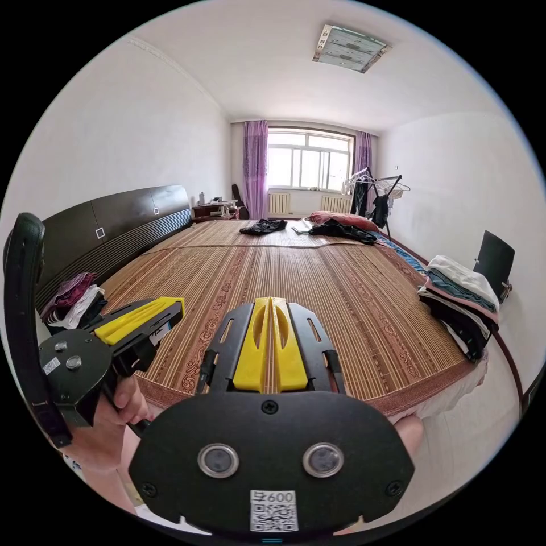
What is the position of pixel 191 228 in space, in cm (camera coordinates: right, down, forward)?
(-122.7, -75.5, 216.5)

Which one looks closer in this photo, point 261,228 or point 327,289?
point 327,289

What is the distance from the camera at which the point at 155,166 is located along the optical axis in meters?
1.522

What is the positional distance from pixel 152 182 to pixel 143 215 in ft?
1.875

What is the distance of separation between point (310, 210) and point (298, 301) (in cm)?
520.8

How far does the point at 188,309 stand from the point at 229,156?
5450 millimetres

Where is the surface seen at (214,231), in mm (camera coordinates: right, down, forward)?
(-723, -581, 1867)

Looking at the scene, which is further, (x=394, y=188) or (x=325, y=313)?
(x=394, y=188)

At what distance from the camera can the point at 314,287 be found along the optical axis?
892 millimetres

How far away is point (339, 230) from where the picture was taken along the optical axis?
1.535 metres

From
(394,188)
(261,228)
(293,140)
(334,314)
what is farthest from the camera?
(293,140)

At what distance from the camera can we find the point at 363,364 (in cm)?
47.6

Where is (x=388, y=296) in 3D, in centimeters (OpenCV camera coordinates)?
(64.6, 10.0, 75.5)

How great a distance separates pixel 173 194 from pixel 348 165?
5.588 metres

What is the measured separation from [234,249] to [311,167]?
201.41 inches

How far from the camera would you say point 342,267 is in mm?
1057

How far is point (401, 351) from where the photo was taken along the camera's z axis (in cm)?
46.6

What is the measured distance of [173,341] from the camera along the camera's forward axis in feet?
1.827

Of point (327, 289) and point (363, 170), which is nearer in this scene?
point (327, 289)

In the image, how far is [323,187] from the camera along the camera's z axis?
16.234 feet

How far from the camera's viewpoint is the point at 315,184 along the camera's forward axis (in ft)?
16.123

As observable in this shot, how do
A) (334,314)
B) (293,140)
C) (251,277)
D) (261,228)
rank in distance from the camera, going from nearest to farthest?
(334,314) < (251,277) < (261,228) < (293,140)

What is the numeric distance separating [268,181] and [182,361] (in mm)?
5511
